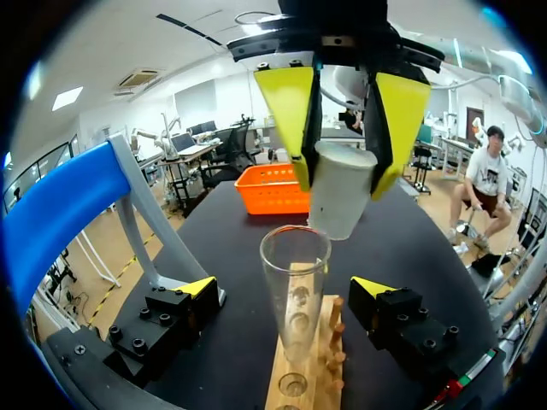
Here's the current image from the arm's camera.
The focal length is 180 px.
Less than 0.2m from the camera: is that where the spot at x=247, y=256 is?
no

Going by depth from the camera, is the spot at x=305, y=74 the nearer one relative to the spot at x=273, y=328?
yes

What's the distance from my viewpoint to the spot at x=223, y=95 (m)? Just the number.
4.40

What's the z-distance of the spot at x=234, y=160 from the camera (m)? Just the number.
1.70

